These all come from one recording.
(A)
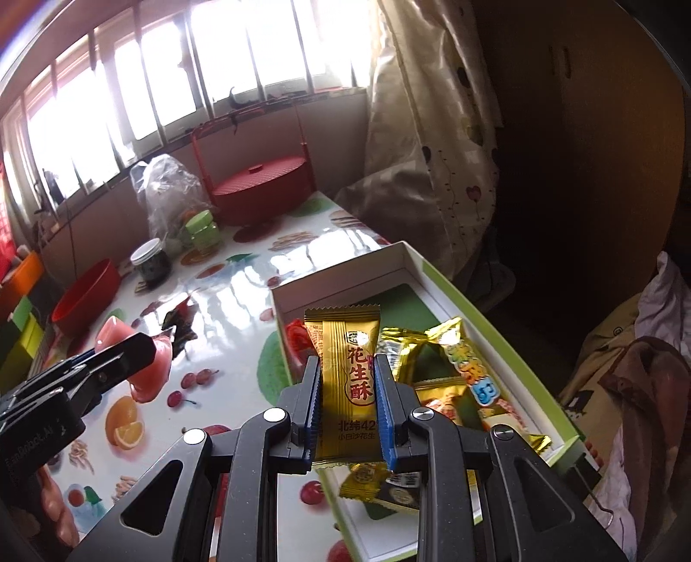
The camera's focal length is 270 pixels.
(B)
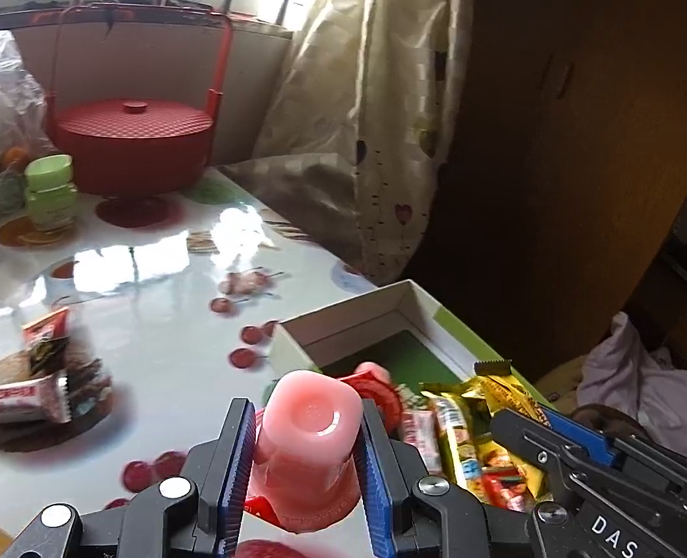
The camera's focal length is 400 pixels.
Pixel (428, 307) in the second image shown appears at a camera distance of 344 millimeters.
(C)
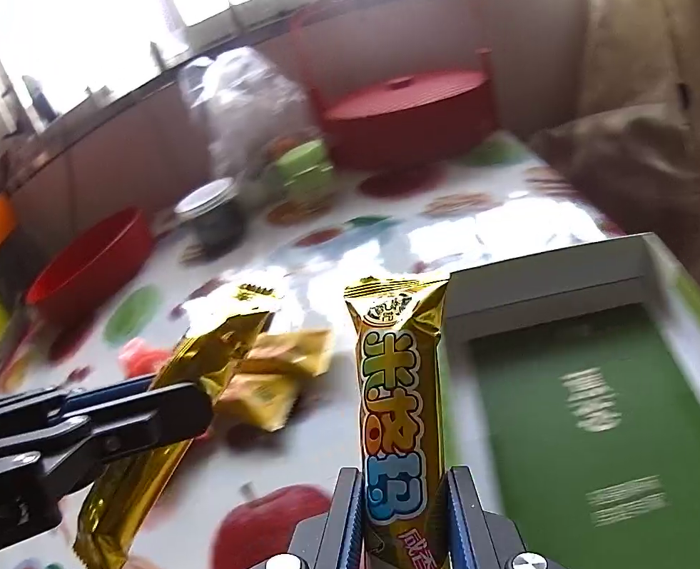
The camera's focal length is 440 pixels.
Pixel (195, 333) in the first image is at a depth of 278 millimeters.
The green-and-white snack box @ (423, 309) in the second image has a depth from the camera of 349 millimeters.
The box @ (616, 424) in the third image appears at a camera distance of 178 millimeters.
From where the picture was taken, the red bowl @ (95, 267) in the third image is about 491 millimeters away.
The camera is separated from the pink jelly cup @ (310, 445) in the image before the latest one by 91 millimeters.
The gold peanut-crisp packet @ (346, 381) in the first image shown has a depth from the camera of 108 millimeters.
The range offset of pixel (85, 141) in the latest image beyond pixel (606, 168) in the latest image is 106 millimeters.
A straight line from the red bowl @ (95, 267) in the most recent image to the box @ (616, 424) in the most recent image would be 560 millimeters long.
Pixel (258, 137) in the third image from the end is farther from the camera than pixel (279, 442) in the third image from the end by 502 millimeters.
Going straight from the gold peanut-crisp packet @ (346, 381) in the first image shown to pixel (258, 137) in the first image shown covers 677 millimeters.
